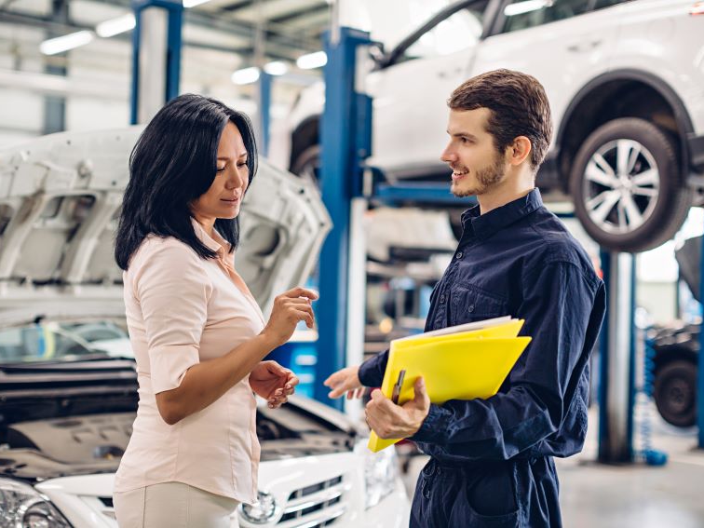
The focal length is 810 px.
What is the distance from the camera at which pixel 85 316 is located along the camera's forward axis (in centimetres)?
298

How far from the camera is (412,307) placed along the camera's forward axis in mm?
12207

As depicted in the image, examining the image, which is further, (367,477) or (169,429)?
(367,477)

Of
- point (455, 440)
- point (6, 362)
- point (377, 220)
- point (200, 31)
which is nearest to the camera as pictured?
point (455, 440)

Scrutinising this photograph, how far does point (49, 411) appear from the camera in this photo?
299 cm

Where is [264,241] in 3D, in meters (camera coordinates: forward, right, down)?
(3.11, -0.34, -0.09)

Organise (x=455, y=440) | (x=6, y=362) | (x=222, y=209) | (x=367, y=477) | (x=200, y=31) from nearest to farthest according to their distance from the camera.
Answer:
1. (x=455, y=440)
2. (x=222, y=209)
3. (x=367, y=477)
4. (x=6, y=362)
5. (x=200, y=31)

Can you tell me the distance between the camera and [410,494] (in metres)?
5.15

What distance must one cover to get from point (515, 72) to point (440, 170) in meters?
3.17

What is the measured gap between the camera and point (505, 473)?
143 centimetres

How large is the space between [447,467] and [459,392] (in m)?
0.25

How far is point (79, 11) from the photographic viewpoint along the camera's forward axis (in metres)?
13.9

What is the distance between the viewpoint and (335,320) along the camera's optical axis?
465cm

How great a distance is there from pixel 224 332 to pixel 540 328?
1.82 feet

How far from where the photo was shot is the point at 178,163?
1.45 meters

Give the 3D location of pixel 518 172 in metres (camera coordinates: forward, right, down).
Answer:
(1.50, 0.31, -0.17)

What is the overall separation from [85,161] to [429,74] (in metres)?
2.59

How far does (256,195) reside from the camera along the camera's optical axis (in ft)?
9.50

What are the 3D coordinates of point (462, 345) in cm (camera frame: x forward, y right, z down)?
(124, 17, 12)

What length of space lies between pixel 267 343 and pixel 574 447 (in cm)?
59

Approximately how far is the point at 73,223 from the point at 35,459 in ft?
2.68

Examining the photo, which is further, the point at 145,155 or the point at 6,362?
the point at 6,362

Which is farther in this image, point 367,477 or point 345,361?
point 345,361
